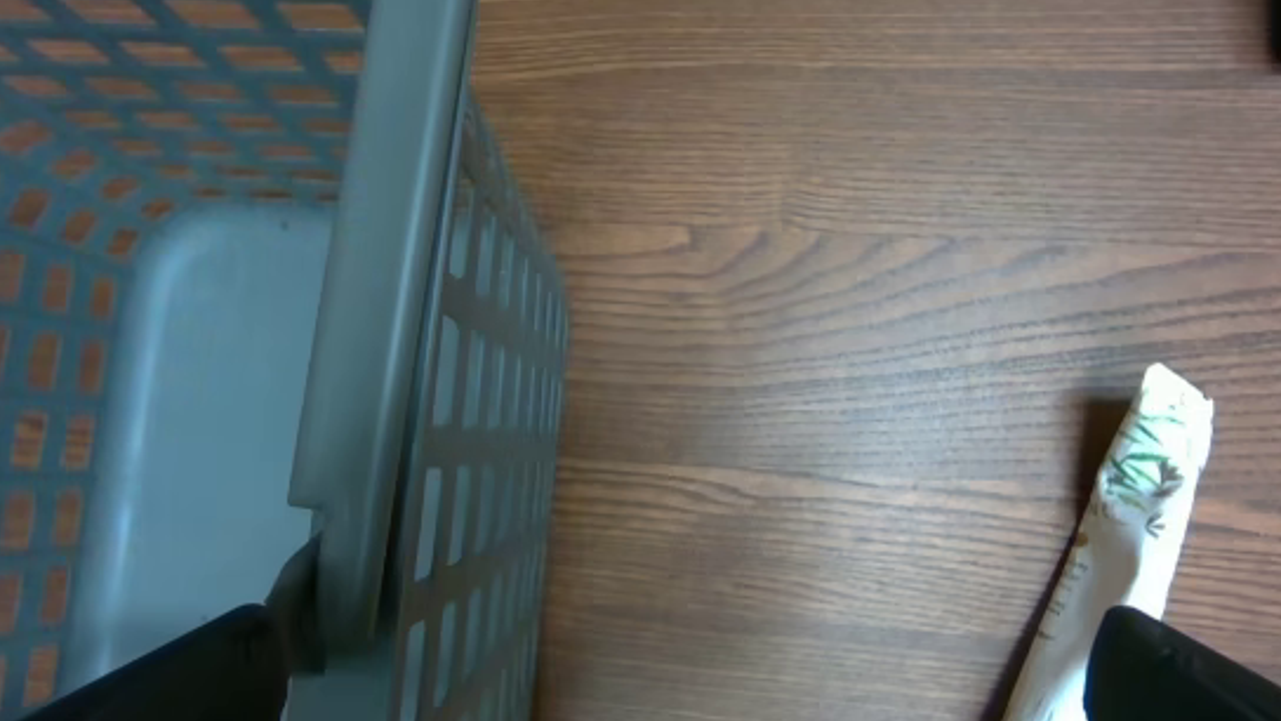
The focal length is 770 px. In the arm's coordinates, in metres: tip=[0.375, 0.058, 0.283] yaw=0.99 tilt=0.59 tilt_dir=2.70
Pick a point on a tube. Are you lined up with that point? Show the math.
Tube: at (1131, 531)
Where the gripper would land: (724, 520)
Error right in the image ≈ 0.174 m
Error up in the image ≈ -0.002 m
Image right, in the arm's axes = (cos(yaw), sin(yaw)) = (cos(0.99), sin(0.99)) = (0.549, 0.836)
Image up, in the arm's axes = (-sin(yaw), cos(yaw)) = (-0.836, 0.549)
Move = error right × image right + error up × image up = 0.174 × (0.549, 0.836) + (-0.002) × (-0.836, 0.549) = (0.097, 0.144) m
New position = tip + move = (0.375, 0.058) + (0.097, 0.144) = (0.472, 0.202) m
Length of the move = √(0.097² + 0.144²) = 0.174 m
Lined up (within 0.02 m)? 0.174 ≥ 0.02, so no
